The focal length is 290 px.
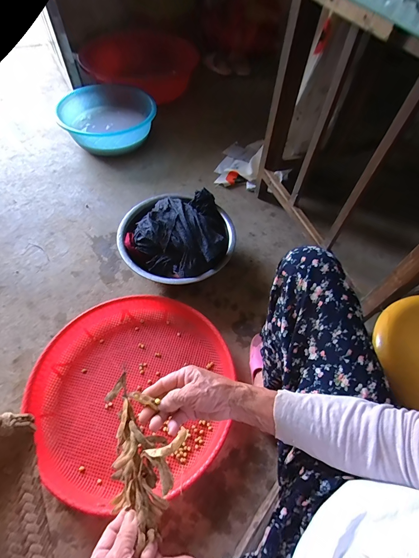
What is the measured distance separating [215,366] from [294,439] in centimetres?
39.6

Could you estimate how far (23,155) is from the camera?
1.230 meters

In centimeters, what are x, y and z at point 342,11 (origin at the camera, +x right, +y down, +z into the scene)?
(27.4, -55.3, 59.6)

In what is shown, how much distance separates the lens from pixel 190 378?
0.392 meters

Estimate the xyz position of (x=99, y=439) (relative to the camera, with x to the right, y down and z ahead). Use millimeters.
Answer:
(-245, 358, 645)

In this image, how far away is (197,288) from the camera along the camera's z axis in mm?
890

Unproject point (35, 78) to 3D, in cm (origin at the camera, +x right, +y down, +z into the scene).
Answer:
(-92.7, -106.7, 156.3)

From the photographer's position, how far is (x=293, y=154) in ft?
3.572

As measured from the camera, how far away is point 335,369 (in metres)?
0.386

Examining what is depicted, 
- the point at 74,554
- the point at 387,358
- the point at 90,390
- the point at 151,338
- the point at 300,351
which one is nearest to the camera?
the point at 300,351

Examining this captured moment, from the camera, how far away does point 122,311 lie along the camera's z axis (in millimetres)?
801

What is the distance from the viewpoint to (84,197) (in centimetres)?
108.0

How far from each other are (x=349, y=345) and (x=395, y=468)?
14.1cm

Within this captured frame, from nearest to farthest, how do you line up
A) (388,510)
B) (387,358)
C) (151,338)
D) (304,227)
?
(388,510)
(387,358)
(151,338)
(304,227)

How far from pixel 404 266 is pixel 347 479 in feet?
1.399

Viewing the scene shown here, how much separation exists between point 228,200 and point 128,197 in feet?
1.229

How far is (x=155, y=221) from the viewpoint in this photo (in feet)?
2.641

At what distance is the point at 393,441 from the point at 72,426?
0.635 m

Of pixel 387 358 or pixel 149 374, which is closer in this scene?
pixel 387 358

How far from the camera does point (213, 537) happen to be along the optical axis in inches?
22.17

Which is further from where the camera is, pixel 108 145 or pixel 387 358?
pixel 108 145

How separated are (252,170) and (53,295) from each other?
862mm
